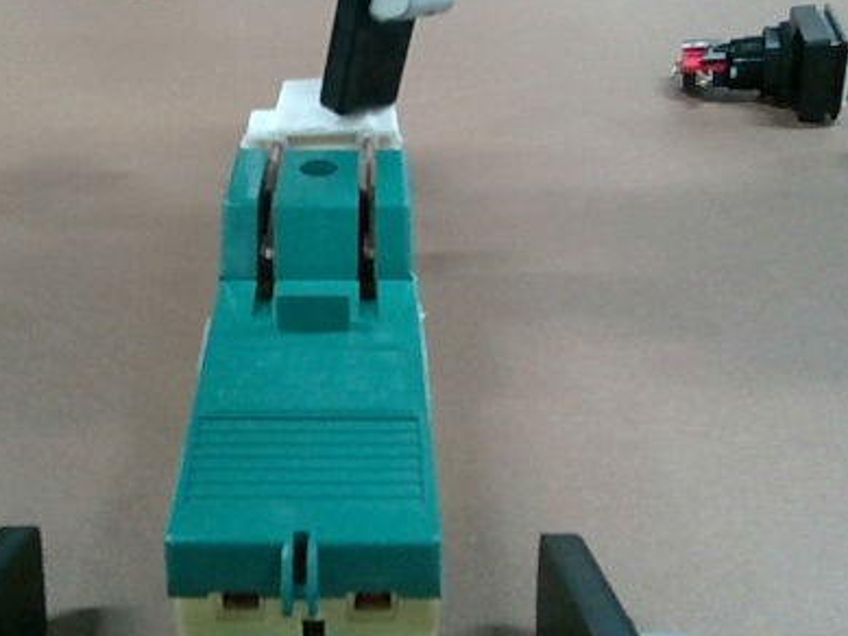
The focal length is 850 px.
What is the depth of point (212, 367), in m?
0.159
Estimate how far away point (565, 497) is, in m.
0.173
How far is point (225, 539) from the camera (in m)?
0.128
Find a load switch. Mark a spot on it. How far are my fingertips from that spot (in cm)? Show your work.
Where the fingertips would meet: pixel (291, 581), depth: about 16.4 cm
Load switch: pixel (306, 386), depth: about 15.5 cm
Forward = object depth - fingertip depth = 15.5 - 16.4 = -0.9 cm
Right of the fingertips: about 0.3 cm
Down from the fingertips: about -3.9 cm
Total distance = sqrt(forward^2 + right^2 + down^2) = sqrt((-0.9)^2 + 0.3^2 + (-3.9)^2) = 4.0 cm
